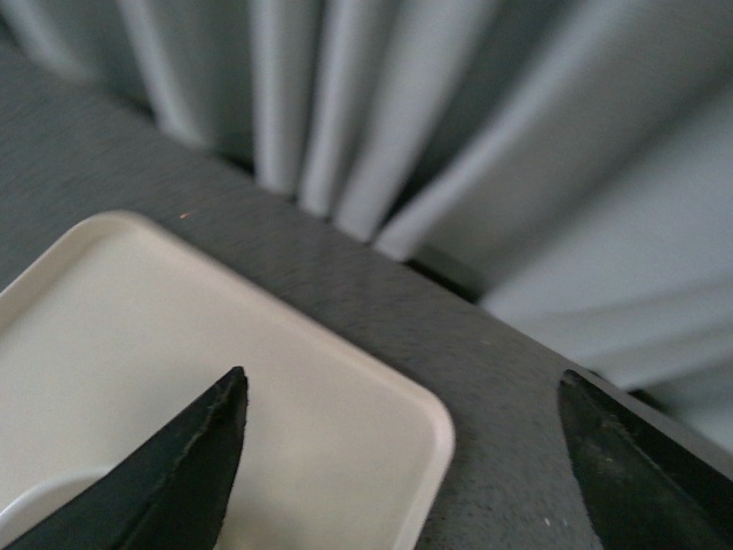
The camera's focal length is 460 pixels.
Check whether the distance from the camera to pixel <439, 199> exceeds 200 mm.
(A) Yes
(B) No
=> (A)
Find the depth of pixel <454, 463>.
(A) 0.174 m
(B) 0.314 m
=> (B)
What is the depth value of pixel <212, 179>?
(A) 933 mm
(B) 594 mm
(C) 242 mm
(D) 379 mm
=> (D)
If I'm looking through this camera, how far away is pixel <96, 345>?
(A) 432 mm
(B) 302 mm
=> (B)
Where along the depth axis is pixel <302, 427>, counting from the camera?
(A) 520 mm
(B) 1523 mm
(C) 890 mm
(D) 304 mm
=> (D)
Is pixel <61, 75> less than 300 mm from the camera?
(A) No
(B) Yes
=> (A)
